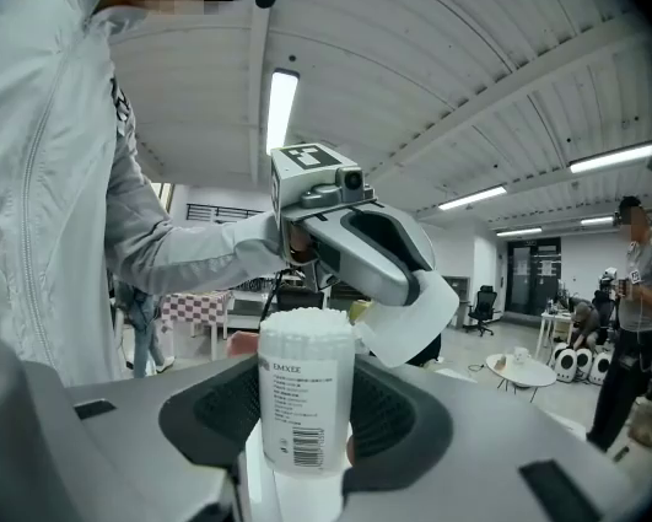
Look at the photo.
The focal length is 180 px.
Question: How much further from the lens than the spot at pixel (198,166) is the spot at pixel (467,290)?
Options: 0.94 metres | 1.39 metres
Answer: 1.39 metres

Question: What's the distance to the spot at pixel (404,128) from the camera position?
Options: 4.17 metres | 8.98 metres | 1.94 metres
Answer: 1.94 metres

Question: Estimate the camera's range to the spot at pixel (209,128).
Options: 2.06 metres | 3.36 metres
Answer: 2.06 metres

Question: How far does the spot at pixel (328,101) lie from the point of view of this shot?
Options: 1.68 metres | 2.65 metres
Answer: 1.68 metres

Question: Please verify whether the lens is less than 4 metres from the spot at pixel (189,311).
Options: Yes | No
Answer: Yes

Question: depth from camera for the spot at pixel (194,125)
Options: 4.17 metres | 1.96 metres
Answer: 1.96 metres

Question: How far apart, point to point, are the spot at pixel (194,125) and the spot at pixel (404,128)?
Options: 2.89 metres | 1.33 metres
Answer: 2.89 metres

